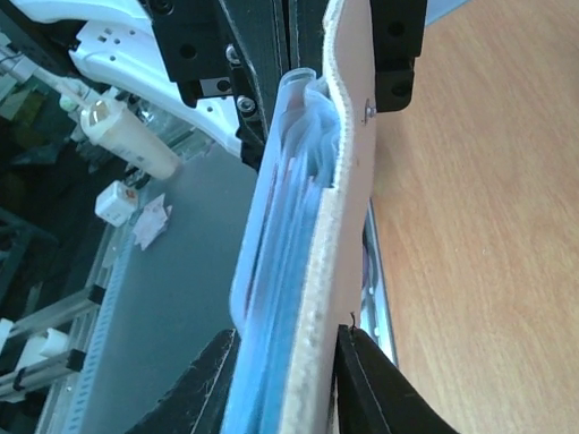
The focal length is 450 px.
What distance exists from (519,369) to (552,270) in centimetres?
8.0

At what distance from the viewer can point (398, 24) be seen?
0.553 feet

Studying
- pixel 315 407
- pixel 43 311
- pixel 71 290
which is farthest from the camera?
pixel 71 290

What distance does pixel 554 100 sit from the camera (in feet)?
1.367

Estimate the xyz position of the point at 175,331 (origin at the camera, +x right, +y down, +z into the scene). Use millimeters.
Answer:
(-151, 150, 594)

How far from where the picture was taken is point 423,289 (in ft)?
1.326

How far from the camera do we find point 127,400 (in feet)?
1.911

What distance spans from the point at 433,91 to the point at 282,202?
0.491m

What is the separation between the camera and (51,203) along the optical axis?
3944 millimetres

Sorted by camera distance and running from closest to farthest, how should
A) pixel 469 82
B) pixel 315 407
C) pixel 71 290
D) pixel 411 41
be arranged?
pixel 315 407 < pixel 411 41 < pixel 469 82 < pixel 71 290

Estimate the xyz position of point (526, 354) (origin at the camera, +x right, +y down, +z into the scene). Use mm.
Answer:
(171, 99, 325)

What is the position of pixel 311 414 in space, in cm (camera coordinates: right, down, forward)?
(0.3, 3.1, 7.2)

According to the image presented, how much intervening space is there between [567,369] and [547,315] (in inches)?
1.56

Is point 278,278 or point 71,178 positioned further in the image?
point 71,178

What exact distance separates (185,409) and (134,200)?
85.4 centimetres

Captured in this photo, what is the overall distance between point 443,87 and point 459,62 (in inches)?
1.54

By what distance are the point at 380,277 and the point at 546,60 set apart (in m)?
0.281

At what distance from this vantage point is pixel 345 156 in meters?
0.092

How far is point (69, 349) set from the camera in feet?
2.299

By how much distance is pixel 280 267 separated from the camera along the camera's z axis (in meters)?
0.087

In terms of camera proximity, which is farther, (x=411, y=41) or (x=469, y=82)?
(x=469, y=82)

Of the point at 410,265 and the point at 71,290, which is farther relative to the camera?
the point at 71,290

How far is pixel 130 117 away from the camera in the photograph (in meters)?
0.758
